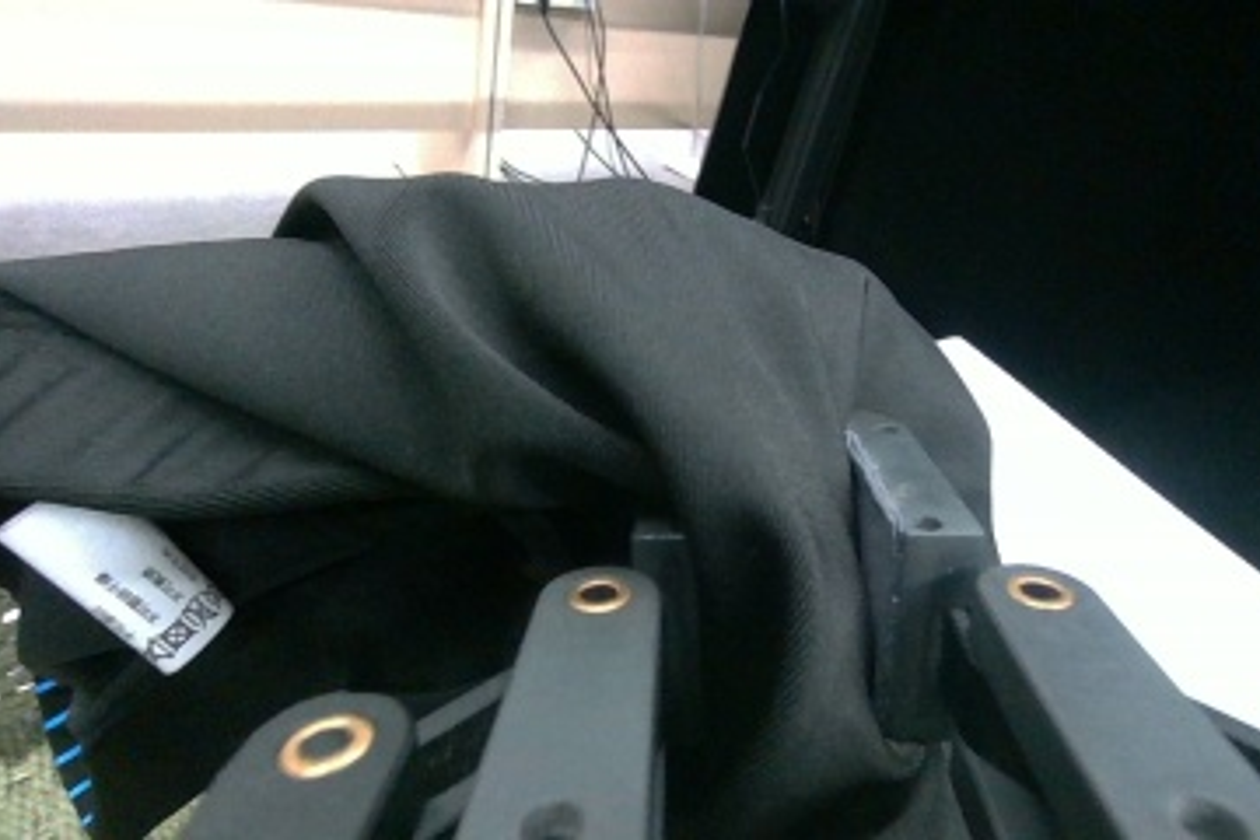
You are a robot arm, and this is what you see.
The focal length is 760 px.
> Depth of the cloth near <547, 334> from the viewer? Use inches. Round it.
4 inches
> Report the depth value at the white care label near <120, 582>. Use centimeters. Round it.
10 centimeters
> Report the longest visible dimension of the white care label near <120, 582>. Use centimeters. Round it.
3 centimeters
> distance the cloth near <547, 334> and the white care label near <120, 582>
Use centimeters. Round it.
6 centimeters
